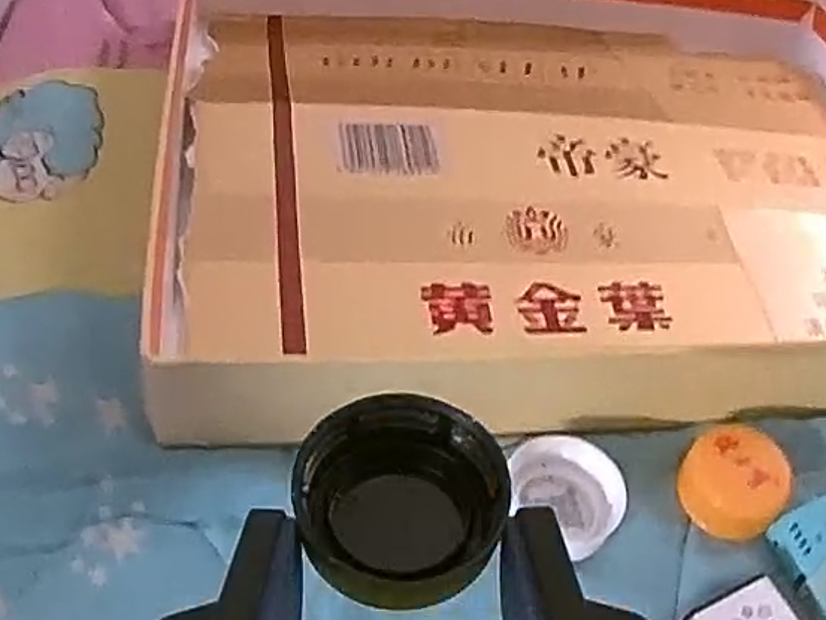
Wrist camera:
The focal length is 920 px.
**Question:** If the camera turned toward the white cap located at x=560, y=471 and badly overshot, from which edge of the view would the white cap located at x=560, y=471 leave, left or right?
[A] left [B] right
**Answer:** A

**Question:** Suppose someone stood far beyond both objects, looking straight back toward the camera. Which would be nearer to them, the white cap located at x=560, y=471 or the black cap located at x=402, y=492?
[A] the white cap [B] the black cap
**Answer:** A

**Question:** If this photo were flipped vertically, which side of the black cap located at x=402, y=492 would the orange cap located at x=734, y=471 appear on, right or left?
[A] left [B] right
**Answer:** B

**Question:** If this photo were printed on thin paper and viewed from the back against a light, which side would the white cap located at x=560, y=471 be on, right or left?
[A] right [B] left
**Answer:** B

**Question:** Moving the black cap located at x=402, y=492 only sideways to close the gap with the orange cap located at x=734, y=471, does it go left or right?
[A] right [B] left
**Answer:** A

